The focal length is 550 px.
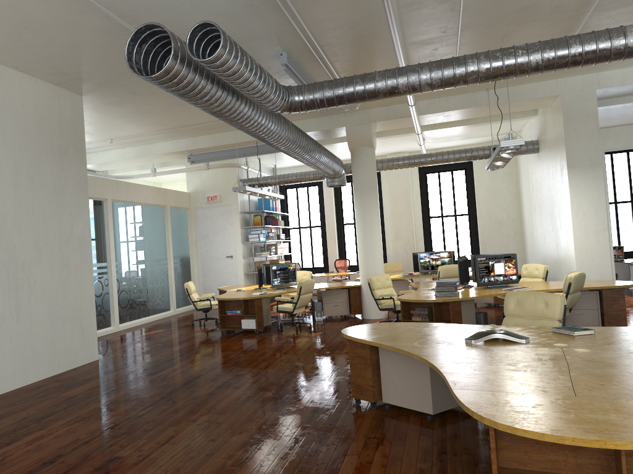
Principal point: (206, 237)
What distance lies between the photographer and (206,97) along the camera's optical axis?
19.7 feet

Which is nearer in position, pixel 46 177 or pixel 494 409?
pixel 494 409

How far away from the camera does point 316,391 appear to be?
623 cm

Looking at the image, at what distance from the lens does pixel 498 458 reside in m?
3.01

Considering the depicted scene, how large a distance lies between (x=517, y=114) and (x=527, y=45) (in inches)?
308

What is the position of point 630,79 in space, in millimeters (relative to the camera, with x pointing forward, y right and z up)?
(9708, 7506, 2797)

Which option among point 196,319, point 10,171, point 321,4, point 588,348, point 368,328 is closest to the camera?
point 588,348

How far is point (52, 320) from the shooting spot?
816 cm

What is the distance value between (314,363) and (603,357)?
419 centimetres

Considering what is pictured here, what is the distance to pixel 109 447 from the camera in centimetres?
484

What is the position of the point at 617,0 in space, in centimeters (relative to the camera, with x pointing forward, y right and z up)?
(678, 508, 293)

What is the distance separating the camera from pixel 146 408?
19.6 feet

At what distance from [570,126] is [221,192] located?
8812 mm

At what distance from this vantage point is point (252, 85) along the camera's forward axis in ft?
19.0

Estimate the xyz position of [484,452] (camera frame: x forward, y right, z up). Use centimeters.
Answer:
(419, 212, -165)

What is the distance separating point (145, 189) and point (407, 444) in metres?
10.6

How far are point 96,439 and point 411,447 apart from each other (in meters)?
2.76

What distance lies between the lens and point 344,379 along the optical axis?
6.68 meters

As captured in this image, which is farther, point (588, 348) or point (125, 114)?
point (125, 114)

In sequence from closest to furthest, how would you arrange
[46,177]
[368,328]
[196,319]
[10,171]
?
[368,328]
[10,171]
[46,177]
[196,319]

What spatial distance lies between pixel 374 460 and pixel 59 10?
5439 millimetres

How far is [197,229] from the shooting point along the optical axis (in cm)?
1659

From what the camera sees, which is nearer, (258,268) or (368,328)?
(368,328)
